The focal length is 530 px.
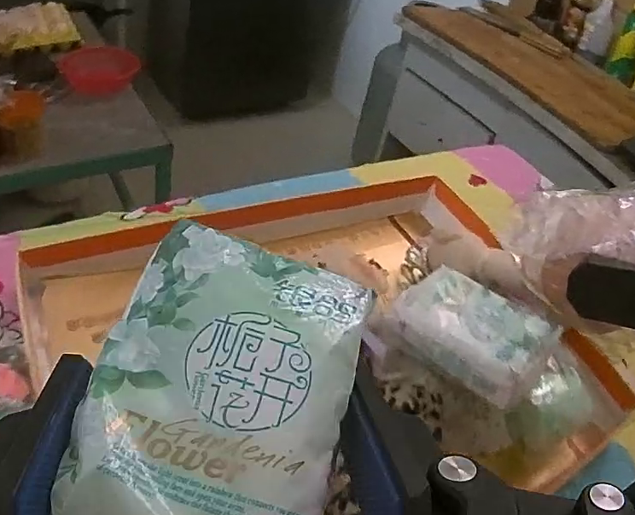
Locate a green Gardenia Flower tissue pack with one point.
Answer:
[218,414]

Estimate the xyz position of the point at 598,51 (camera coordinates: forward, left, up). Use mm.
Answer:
(1195, -781, 524)

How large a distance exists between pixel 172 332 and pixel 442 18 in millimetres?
1205

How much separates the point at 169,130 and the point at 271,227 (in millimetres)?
1706

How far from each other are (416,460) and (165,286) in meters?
0.063

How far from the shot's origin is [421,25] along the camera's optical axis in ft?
3.532

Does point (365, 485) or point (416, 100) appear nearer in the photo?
point (365, 485)

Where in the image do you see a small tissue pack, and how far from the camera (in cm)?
(470, 342), 23.2 cm

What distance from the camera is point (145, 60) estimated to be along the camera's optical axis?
215.7 cm

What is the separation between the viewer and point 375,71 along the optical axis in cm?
160.2

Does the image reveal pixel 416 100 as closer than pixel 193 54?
Yes

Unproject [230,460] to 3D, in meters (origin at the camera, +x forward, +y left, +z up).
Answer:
(0.087, 0.014, -0.036)

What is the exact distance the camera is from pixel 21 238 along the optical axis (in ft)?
0.995

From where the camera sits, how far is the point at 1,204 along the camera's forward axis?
136.7 cm

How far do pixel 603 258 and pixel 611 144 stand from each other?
0.815m

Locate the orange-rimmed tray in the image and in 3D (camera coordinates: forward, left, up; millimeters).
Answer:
[398, 197], at (387, -60, 44)

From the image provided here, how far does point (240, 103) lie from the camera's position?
2.048 m

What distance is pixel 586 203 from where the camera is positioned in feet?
0.546

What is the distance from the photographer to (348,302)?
0.379 feet
